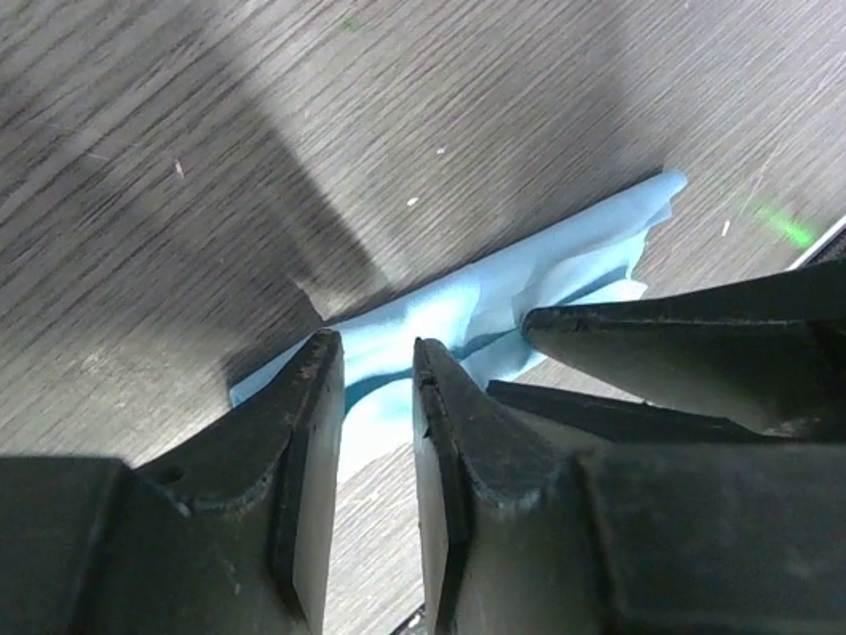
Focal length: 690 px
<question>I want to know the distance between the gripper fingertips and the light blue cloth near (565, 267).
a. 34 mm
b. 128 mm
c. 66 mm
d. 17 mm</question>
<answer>c</answer>
